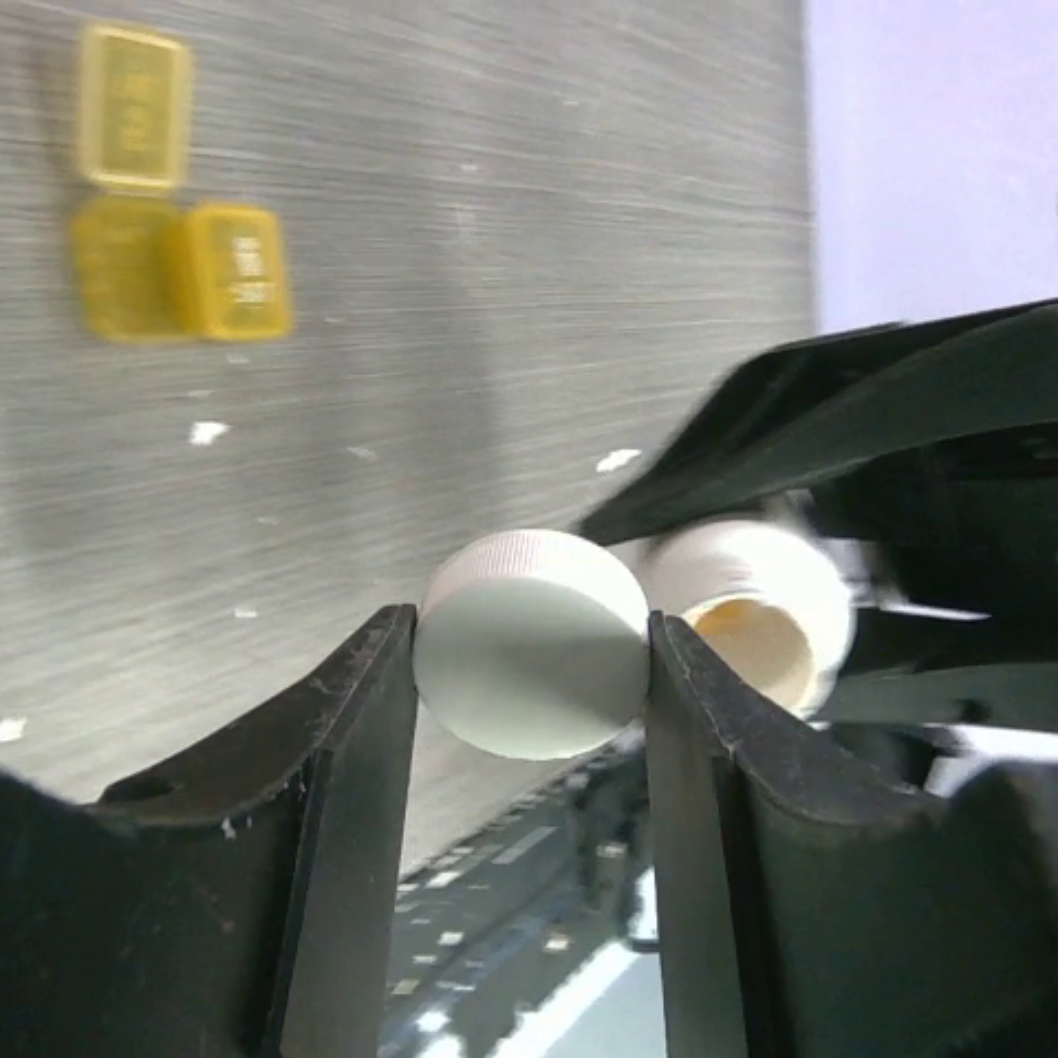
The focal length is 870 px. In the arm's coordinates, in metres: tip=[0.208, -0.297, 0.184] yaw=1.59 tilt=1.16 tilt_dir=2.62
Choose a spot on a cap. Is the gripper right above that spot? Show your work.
Cap: at (532, 618)
Going straight down, the gripper lands at: (523, 631)
Gap right in the image ≈ -0.012 m
Gap up in the image ≈ 0.003 m
Image right, in the arm's axes = (cos(yaw), sin(yaw)) = (cos(1.59), sin(1.59)) = (-0.019, 1.000)
Image up, in the arm's axes = (-sin(yaw), cos(yaw)) = (-1.000, -0.019)
Move = gap right · image right + gap up · image up = -0.012 · (-0.019, 1.000) + 0.003 · (-1.000, -0.019) = (-0.003, -0.012) m
New position = tip + move = (0.208, -0.297) + (-0.003, -0.012) = (0.205, -0.309) m
Length of the move = √((-0.003)² + (-0.012)²) = 0.012 m
Lined up (within 0.02 m)? 0.012 < 0.02, so yes
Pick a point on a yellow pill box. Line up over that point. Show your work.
Yellow pill box: at (135, 71)
Going straight down, the gripper lands at: (523, 631)
Gap right in the image ≈ -0.008 m
Gap up in the image ≈ 0.142 m
Image right, in the arm's axes = (cos(yaw), sin(yaw)) = (cos(1.59), sin(1.59)) = (-0.019, 1.000)
Image up, in the arm's axes = (-sin(yaw), cos(yaw)) = (-1.000, -0.019)
Move = gap right · image right + gap up · image up = -0.008 · (-0.019, 1.000) + 0.142 · (-1.000, -0.019) = (-0.142, -0.011) m
New position = tip + move = (0.208, -0.297) + (-0.142, -0.011) = (0.066, -0.308) m
Length of the move = √((-0.142)² + (-0.011)²) = 0.142 m
Already lined up (within 0.02 m)? 0.142 ≥ 0.02, so no
